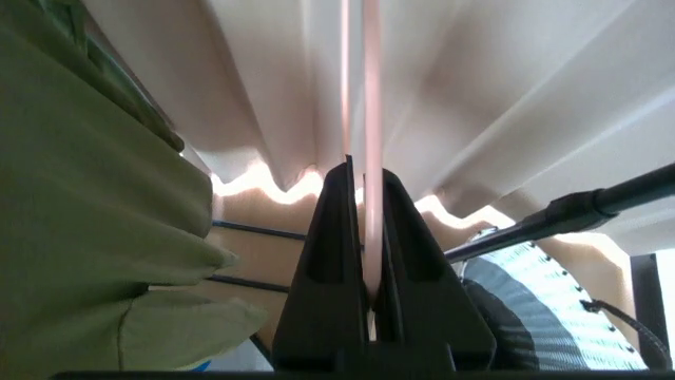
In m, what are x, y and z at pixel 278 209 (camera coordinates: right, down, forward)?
(-0.160, 0.053, 0.975)

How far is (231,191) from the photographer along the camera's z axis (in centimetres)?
98.2

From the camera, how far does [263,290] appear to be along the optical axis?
3.093 feet

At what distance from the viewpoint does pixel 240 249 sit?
957mm

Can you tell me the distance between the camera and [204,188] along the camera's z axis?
1.784 ft

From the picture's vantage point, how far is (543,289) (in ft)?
2.091

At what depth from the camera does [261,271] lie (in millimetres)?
951

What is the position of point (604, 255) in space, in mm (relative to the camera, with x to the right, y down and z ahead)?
(802, 193, 1009)

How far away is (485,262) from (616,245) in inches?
22.40

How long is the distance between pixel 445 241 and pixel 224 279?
2.080ft

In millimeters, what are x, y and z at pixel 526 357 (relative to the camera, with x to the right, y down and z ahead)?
(428, 372, 759)

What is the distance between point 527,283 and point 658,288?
58.2 centimetres

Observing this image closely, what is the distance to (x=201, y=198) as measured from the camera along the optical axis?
1.753 ft

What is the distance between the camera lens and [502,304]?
2.598 feet

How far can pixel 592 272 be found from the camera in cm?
99.8
